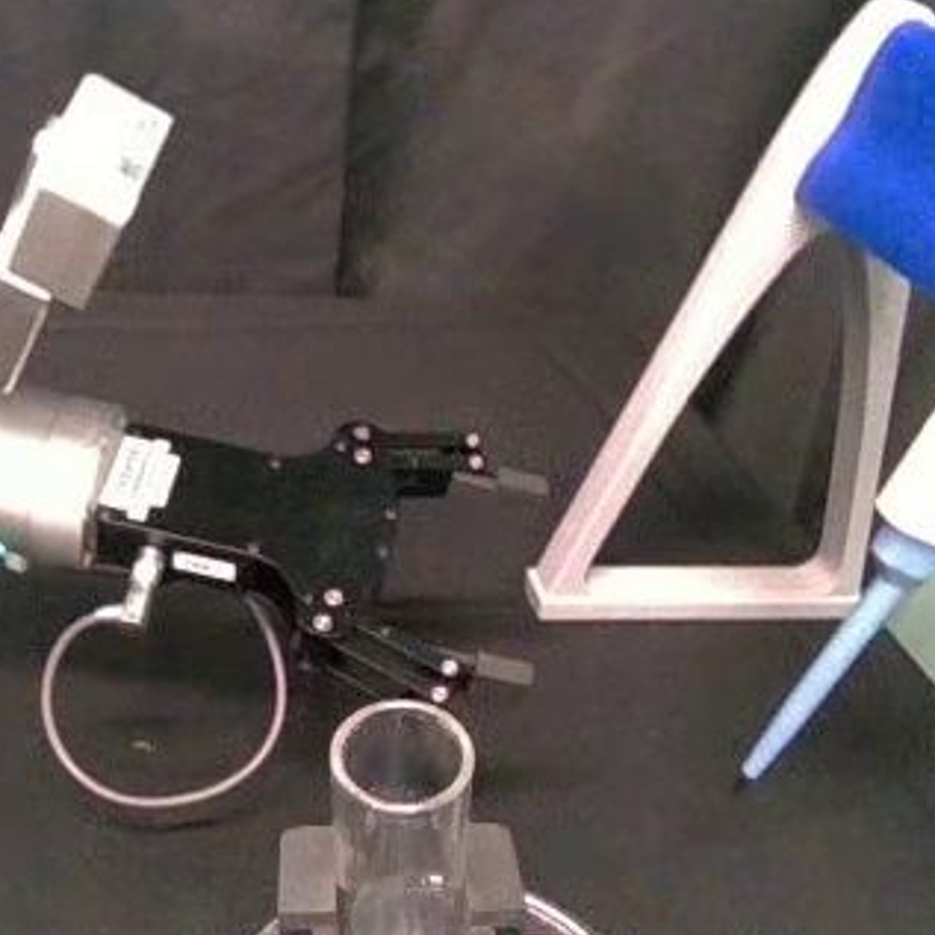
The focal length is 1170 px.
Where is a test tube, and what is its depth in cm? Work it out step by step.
Pixel: (399, 750)
Edges: (337, 899), (464, 899)
Size in the image = 464 − 337 = 127 px
Actual size ≈ 1.6 cm
Depth = focal length × actual size / size in the image = 1170 × 1.6 / 127 = 14.7 cm
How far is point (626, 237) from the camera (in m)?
0.82
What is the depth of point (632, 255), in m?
0.83
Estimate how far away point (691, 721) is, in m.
0.50
